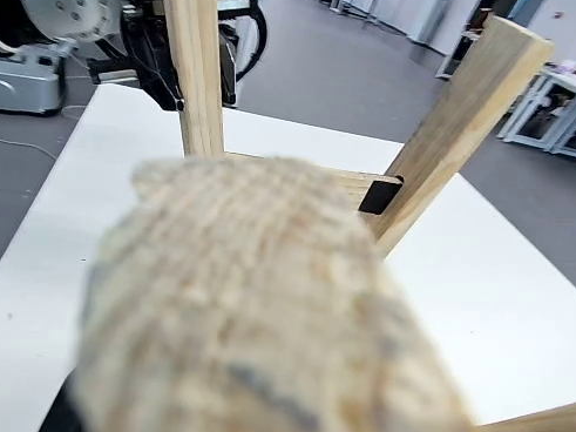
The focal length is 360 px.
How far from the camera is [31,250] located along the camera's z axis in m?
0.310

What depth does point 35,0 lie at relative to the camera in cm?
26.7

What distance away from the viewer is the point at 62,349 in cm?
24.7

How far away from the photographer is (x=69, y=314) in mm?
271

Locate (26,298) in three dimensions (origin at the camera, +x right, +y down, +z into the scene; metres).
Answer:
(-0.216, 0.068, 0.271)

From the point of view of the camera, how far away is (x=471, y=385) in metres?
0.352

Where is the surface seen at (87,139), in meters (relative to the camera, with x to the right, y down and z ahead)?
(-0.281, -0.108, 0.487)

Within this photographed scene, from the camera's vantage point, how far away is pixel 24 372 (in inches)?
8.92

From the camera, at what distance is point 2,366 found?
0.225 m

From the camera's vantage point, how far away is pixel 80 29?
0.933 ft

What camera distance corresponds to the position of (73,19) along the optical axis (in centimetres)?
27.8
